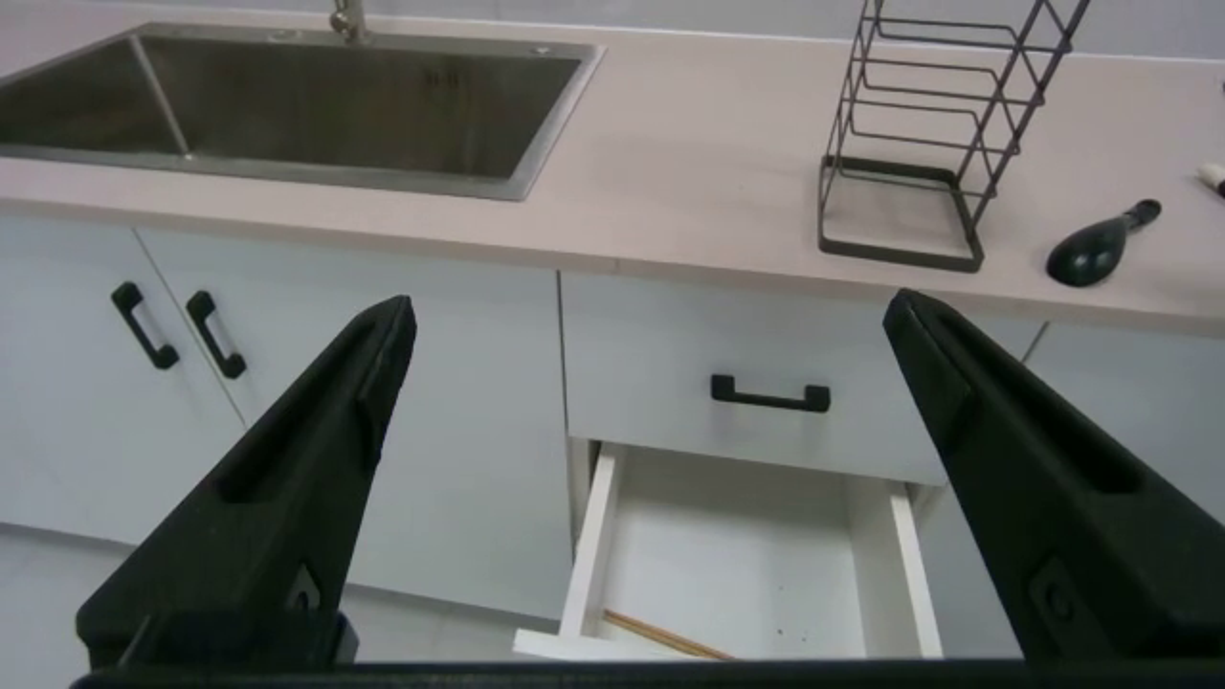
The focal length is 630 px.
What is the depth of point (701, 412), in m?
0.583
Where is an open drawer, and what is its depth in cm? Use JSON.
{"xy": [757, 565], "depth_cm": 72.5}
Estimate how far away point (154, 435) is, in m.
0.765
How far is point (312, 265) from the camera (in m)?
0.537
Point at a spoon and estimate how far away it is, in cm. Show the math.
Pixel: (1101, 240)
Edge pixels: (1095, 222), (1117, 266)
Size in pixels = sqrt((1117 - 1095)^2 + (266 - 222)^2) = 49 px
True size: about 3.6 cm
Distance = focal length * true size / size in pixels = 630 * 3.6 / 49 = 46.3 cm
